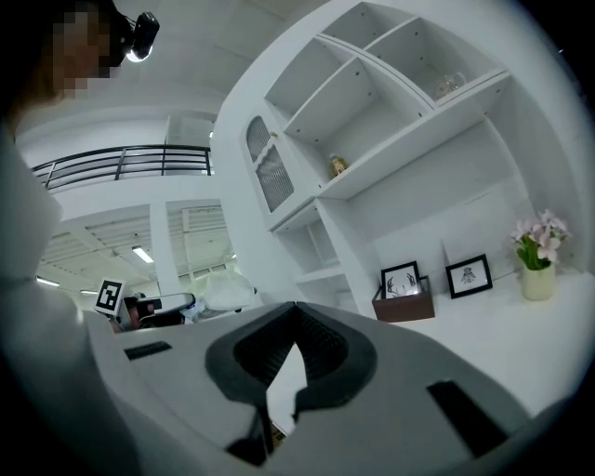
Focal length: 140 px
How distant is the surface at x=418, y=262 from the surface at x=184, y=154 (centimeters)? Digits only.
344.5
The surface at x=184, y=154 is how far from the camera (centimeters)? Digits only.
200.2
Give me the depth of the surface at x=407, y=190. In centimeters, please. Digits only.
43.7
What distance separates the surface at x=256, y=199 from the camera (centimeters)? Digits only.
119.1
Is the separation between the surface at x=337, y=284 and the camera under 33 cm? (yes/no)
No.
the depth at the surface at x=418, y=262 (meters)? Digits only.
0.438
